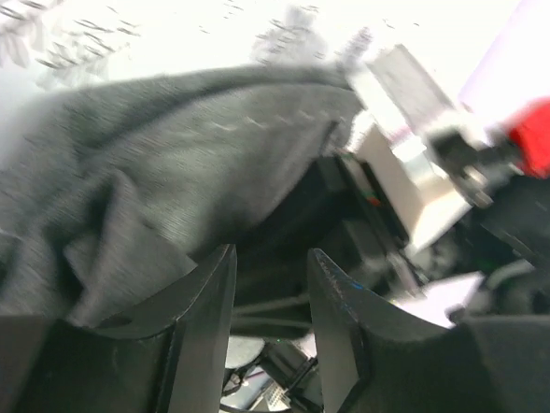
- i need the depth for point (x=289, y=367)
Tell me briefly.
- Looks like 21.6 in.
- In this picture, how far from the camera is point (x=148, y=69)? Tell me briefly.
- I'd estimate 4.4 in.
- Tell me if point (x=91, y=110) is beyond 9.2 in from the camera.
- no
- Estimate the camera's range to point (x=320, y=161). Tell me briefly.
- The depth is 6.9 in.
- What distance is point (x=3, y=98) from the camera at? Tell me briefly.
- Estimated at 3.4 in.
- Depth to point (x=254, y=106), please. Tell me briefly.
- Its depth is about 6.5 in.
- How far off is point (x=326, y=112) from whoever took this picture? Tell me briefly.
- Looks like 8.9 in.
